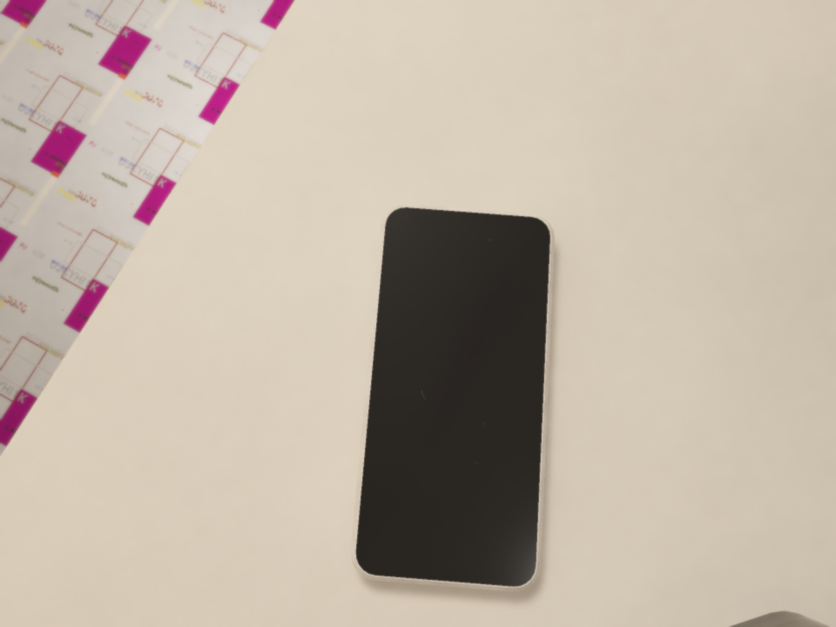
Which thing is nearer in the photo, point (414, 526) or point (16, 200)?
point (414, 526)

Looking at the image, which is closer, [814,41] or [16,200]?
[814,41]

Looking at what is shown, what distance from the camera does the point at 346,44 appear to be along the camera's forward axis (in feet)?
1.019

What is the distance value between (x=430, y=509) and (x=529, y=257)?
10.4 cm

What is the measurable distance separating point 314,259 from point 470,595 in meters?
0.143

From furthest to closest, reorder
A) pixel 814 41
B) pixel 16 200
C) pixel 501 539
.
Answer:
pixel 16 200
pixel 814 41
pixel 501 539

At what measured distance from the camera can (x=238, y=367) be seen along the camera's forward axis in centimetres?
28.3

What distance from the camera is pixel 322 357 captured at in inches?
11.19

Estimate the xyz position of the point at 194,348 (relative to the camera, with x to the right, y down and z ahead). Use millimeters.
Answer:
(-89, 14, 285)

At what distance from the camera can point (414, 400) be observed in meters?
0.273

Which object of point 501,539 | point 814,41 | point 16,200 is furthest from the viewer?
point 16,200

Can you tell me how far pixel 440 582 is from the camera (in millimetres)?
260

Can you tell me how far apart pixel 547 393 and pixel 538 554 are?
0.059 m

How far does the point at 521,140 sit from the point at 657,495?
15.3 centimetres

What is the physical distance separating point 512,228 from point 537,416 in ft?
0.246

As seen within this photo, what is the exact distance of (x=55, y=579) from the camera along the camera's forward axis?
0.268 metres

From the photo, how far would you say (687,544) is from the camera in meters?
0.271

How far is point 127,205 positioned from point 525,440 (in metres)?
0.872

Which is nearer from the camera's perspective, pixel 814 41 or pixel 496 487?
pixel 496 487

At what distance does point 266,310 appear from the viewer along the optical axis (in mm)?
288

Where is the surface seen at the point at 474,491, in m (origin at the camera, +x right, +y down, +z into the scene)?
(0.021, 0.066, 0.266)

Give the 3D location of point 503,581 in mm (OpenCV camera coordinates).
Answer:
(31, 97, 260)

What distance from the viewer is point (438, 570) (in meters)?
0.261
